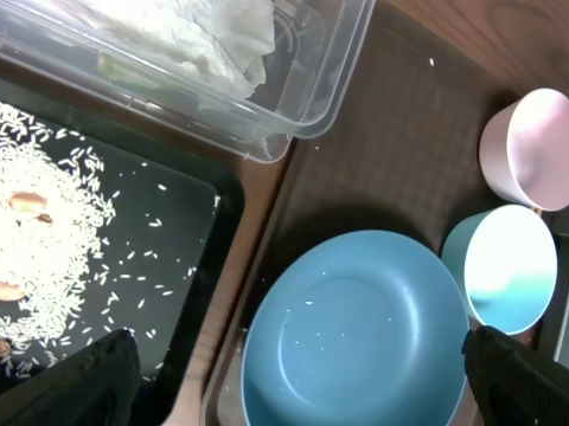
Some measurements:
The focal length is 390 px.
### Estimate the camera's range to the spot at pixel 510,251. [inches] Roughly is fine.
The range from the camera to the spot at pixel 510,251 is 15 inches.

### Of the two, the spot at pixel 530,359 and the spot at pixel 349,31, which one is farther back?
Of the spot at pixel 530,359 and the spot at pixel 349,31, the more remote from the camera is the spot at pixel 349,31.

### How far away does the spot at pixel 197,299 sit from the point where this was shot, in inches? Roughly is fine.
As far as I can tell, the spot at pixel 197,299 is 11 inches from the camera.

